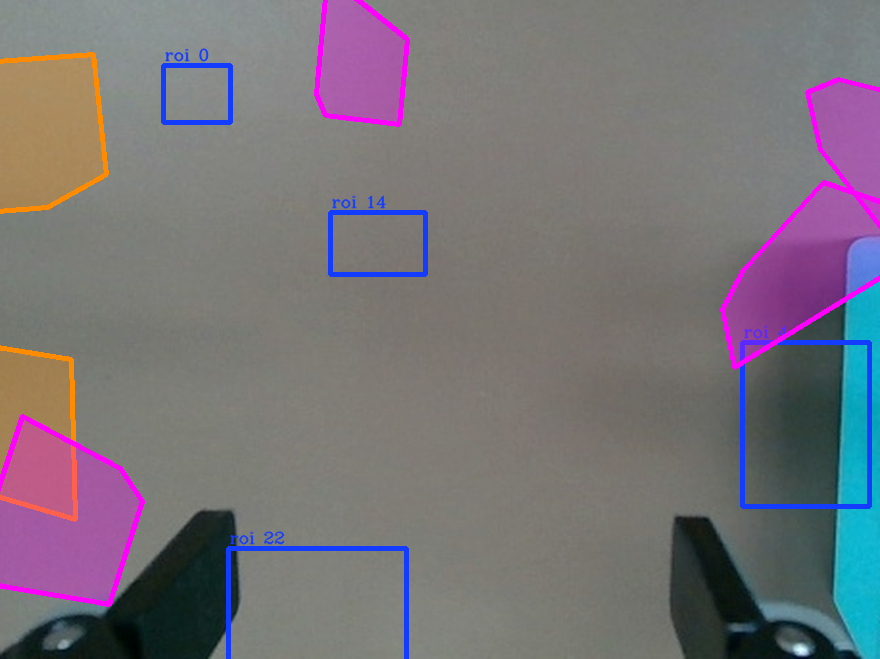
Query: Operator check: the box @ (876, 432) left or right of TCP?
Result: right
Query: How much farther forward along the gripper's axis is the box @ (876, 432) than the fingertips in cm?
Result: about 32.6 cm
